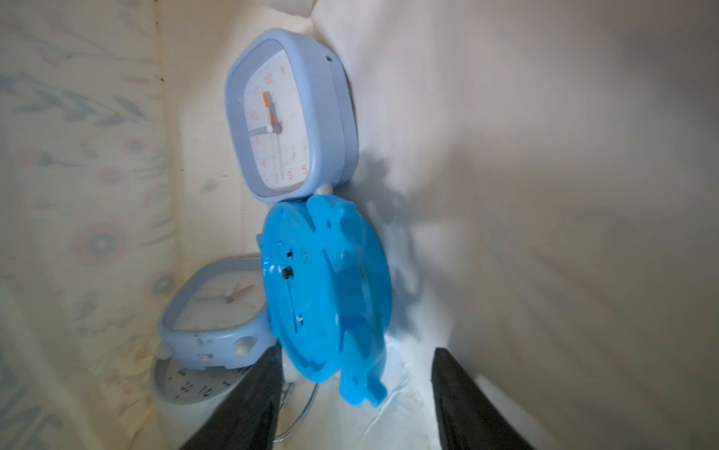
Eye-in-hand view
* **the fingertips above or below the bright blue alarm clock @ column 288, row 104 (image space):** Below.
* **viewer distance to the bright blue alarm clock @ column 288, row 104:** 0.15 m.
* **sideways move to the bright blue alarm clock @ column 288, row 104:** 0.04 m left.
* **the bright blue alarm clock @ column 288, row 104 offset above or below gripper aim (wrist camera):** 0.08 m up.
